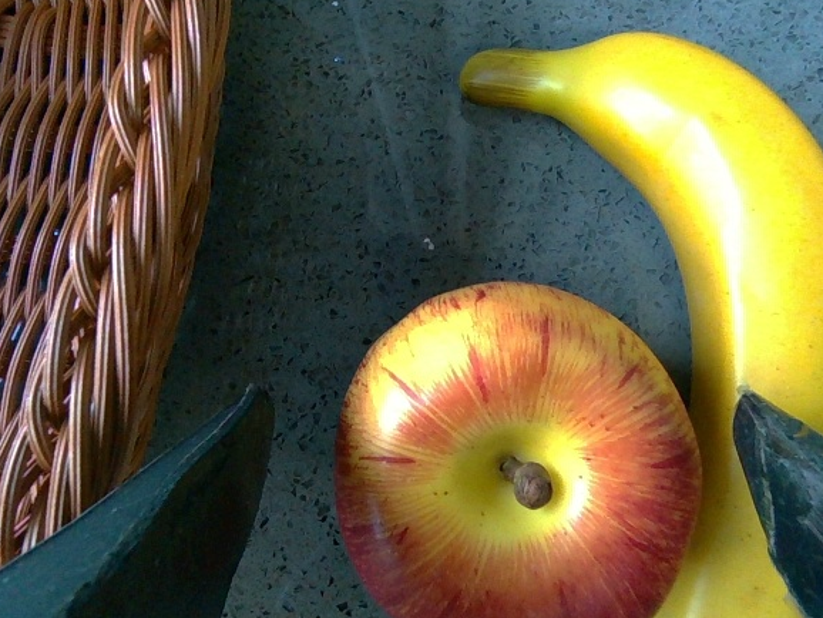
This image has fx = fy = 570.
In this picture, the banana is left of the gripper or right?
right
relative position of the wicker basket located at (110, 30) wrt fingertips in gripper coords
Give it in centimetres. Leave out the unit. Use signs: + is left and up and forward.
11, 5, 10
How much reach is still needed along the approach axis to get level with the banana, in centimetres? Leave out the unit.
4
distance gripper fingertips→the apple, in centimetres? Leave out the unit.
1
